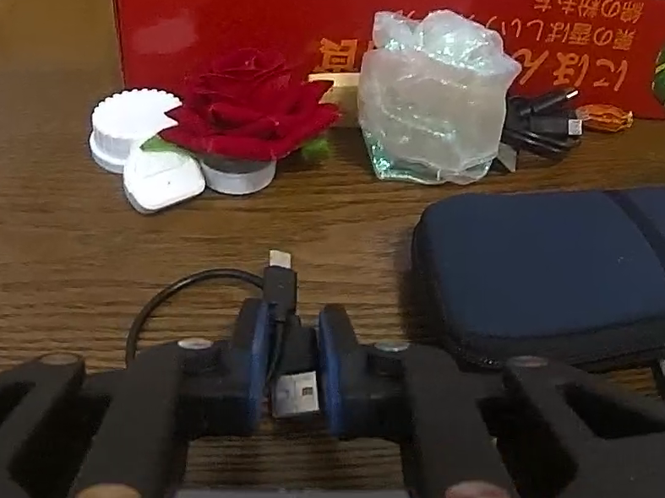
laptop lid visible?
no
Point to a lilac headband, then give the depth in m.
There isn't a lilac headband in this view.
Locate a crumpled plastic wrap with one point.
(x=429, y=103)
